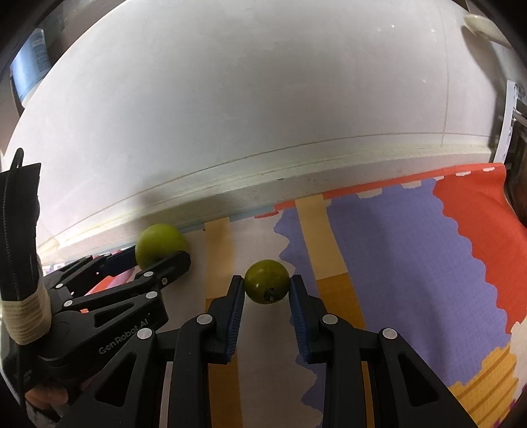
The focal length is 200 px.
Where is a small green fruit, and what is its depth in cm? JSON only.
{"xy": [266, 281], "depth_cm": 11.1}
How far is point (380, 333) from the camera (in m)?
0.065
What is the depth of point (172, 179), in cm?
17.5
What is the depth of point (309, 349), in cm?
6.7
